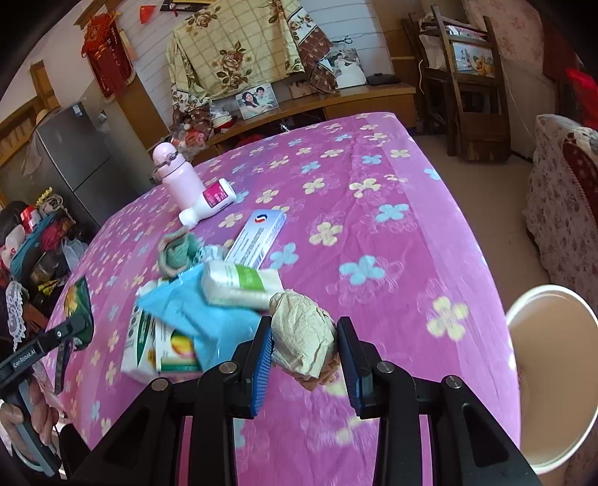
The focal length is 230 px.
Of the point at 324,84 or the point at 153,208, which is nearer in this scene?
the point at 153,208

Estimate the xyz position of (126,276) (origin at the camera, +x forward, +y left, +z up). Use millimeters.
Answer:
(399, 384, -22)

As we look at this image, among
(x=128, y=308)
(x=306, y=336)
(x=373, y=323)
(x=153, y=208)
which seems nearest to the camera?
(x=306, y=336)

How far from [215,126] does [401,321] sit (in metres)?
1.566

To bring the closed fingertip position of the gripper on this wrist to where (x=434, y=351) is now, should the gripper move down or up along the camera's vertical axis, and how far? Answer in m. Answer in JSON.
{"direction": "down", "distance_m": 0.030}

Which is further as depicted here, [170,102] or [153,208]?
[170,102]

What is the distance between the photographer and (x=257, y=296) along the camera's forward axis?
20.3 cm

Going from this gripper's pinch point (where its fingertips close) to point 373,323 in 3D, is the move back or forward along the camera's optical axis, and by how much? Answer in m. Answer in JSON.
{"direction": "forward", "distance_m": 0.053}

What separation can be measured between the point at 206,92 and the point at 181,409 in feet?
5.778

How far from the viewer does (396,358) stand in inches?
6.18

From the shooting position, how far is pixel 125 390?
0.689ft

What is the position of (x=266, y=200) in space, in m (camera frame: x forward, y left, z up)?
(0.367, 0.058, 0.107)

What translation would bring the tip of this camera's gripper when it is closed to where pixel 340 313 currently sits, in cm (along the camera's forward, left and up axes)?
(7.0, -3.3, -0.5)

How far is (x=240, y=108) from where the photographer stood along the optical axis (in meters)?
1.220

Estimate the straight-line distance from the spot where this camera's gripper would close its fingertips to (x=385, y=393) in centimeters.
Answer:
6.8

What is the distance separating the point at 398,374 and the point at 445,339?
0.113 m

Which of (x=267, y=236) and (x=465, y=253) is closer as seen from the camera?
(x=465, y=253)

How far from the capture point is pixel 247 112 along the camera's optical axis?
123.0 cm

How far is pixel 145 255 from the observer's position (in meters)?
0.417

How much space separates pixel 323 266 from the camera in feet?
0.785

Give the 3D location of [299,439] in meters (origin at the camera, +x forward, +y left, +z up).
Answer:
(0.139, 0.002, -0.131)

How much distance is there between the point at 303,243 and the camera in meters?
0.271

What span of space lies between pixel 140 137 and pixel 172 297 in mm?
2139

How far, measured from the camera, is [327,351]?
10.3 cm

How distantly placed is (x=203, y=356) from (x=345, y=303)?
0.427 ft

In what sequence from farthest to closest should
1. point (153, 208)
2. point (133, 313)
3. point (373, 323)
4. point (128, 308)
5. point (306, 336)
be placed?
point (153, 208)
point (128, 308)
point (133, 313)
point (373, 323)
point (306, 336)

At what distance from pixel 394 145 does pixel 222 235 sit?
13.58 inches
